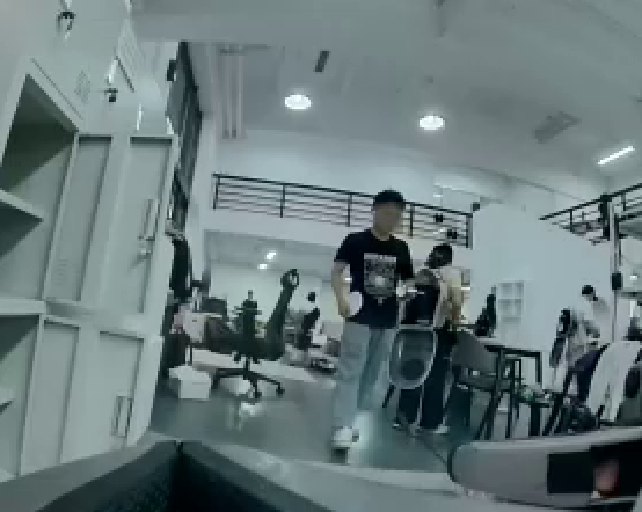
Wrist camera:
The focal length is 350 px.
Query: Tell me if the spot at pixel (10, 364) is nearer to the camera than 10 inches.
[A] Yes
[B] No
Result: [B]
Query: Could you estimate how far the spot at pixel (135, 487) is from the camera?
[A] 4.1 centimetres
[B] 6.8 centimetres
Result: [B]
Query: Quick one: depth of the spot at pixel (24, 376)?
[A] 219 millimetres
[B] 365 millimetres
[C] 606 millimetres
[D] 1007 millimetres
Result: [C]
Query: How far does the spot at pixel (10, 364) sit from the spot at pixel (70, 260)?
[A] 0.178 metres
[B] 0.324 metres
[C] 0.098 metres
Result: [B]
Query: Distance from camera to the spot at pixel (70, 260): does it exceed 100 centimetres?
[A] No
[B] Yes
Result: [A]
